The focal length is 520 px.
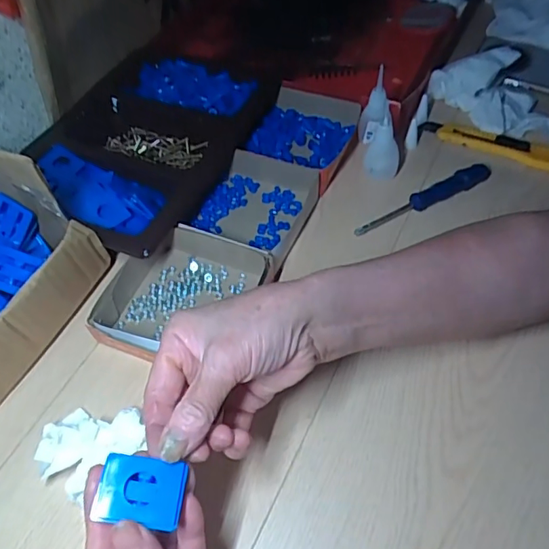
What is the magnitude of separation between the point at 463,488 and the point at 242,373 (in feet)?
0.613

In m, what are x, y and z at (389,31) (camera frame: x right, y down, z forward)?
(0.157, -0.332, 0.711)

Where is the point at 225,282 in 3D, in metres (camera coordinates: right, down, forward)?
(-0.045, 0.008, 0.476)

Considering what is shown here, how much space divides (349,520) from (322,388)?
9.7 centimetres

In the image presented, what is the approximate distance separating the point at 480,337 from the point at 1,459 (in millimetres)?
380

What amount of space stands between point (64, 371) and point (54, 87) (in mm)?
309

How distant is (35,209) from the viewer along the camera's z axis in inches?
17.31

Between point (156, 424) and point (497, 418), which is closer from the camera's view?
point (156, 424)

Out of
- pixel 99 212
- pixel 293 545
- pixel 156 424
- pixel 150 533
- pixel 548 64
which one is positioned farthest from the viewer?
pixel 548 64

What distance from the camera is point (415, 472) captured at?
0.371 metres

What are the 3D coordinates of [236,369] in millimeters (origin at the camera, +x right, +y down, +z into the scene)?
(-22, 54, 294)

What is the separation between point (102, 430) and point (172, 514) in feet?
0.401

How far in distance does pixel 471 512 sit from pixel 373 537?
2.74 inches

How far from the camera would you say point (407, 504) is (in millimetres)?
357

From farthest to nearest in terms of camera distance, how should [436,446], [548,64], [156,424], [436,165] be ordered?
[548,64]
[436,165]
[436,446]
[156,424]

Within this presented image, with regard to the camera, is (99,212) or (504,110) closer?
(99,212)

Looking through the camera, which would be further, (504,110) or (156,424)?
(504,110)

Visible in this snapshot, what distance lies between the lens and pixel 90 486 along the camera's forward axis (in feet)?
0.926

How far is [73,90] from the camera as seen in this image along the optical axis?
58.7 cm

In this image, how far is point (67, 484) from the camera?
0.362 metres

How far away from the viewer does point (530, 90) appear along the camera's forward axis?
2.036ft

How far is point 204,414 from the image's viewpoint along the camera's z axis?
292 millimetres

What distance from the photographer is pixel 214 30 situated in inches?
28.83
